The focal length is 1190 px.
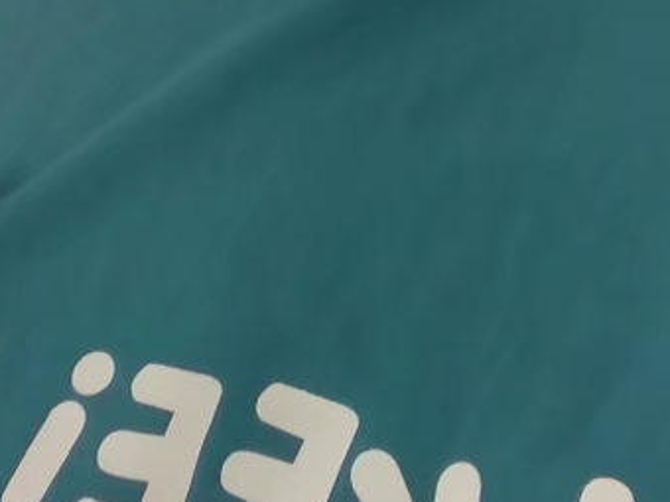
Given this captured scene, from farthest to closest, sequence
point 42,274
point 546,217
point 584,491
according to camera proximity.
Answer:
point 42,274
point 546,217
point 584,491

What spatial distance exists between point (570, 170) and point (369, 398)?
0.083 meters

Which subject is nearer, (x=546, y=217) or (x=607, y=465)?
(x=607, y=465)

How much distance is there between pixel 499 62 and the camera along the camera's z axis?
0.353 meters

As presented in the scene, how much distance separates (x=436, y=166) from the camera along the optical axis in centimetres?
34.5

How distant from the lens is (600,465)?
0.939ft

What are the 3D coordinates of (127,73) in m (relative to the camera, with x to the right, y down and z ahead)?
(-0.071, -0.061, 0.409)

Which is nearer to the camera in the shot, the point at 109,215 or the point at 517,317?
the point at 517,317

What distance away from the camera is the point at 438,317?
0.321 m

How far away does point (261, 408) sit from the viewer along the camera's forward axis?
32.8 centimetres

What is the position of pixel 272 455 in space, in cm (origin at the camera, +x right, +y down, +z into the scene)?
(-1.7, 5.5, 32.0)

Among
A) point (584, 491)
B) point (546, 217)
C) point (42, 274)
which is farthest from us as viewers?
point (42, 274)

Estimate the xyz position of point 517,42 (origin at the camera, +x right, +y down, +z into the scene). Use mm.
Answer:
(54, -62, 354)

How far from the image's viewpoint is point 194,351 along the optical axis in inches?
13.60

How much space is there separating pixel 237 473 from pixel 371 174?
95 mm

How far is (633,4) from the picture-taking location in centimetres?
34.5

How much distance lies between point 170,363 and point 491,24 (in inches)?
5.49

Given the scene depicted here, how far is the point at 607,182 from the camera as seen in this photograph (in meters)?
0.321

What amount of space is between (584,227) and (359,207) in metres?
0.066

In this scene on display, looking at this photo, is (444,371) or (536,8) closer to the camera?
(444,371)

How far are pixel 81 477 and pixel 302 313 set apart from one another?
7.8 cm

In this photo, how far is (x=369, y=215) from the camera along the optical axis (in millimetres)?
345

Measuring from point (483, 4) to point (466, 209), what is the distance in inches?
2.81
